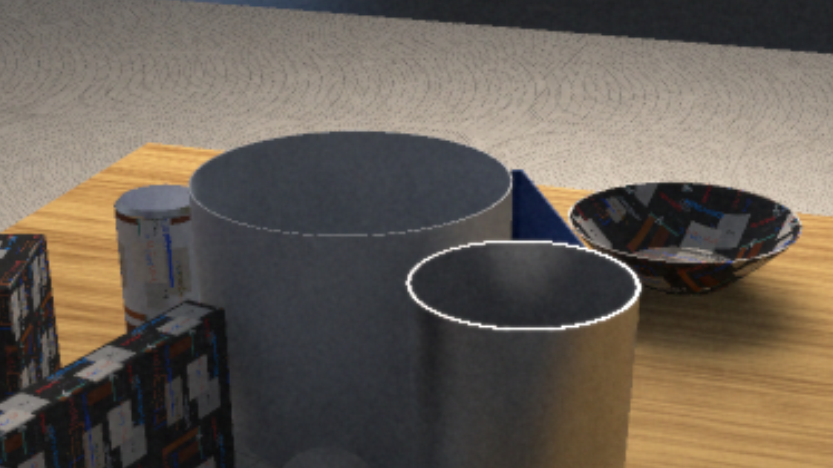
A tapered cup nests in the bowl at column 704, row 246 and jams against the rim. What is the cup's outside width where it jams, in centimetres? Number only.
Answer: 19.3
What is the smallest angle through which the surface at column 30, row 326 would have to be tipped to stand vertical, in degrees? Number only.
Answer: 0
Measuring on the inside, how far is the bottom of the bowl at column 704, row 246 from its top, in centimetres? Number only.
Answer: 4.4
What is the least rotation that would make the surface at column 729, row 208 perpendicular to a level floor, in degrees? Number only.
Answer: 46
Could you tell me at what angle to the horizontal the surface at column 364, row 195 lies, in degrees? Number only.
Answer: 88
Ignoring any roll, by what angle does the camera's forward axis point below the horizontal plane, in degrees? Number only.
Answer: 21
